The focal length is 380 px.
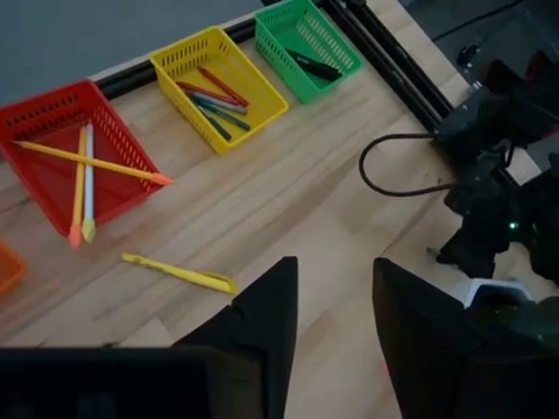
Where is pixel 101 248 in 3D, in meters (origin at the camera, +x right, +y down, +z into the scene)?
(-0.196, 0.043, 0.430)

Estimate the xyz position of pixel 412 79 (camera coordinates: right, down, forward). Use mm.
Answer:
(250, -243, 690)

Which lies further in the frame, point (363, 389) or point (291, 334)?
point (363, 389)

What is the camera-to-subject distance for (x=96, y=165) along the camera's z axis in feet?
1.49

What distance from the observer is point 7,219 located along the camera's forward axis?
410 millimetres

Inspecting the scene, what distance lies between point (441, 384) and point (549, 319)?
1.151ft

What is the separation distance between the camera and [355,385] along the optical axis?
47.4 centimetres

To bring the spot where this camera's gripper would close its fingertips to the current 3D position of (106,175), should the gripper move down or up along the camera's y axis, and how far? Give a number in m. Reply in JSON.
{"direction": "up", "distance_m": 0.060}

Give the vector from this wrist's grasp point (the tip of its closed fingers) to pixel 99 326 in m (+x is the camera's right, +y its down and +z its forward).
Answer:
(-0.205, 0.103, 0.296)

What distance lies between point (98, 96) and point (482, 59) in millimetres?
2339

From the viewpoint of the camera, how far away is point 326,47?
0.62m

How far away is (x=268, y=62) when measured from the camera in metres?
0.59

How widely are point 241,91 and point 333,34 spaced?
0.594 ft

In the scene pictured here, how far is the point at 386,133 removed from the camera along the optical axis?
2.068 feet

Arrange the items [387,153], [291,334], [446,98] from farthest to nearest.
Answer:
[446,98], [387,153], [291,334]

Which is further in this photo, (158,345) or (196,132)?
(196,132)

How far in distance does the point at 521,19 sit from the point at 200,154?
7.975 feet

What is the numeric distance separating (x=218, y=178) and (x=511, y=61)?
7.670 ft

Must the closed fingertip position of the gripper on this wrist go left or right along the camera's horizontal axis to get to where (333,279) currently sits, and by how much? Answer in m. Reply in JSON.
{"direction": "right", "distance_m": 0.057}

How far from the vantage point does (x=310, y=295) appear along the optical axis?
0.49 m

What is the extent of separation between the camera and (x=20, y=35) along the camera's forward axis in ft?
4.40

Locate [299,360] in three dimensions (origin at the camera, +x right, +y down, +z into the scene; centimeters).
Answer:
(2.6, 18.6, 46.2)

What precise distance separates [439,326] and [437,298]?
1.2 centimetres

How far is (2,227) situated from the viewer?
40.6cm

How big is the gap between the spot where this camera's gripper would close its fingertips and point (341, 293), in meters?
0.42

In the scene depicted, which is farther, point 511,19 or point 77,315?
point 511,19

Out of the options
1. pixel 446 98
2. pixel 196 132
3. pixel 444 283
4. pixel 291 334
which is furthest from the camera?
pixel 446 98
